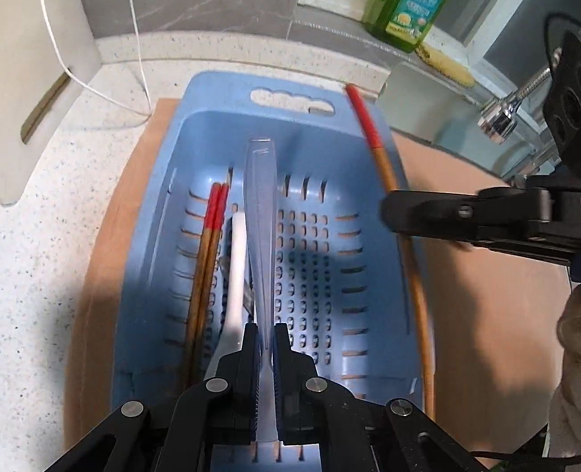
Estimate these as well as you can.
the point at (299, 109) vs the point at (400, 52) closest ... point at (299, 109)
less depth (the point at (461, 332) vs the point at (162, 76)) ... point at (461, 332)
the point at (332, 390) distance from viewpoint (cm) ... 7.3
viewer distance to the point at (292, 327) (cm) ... 19.8
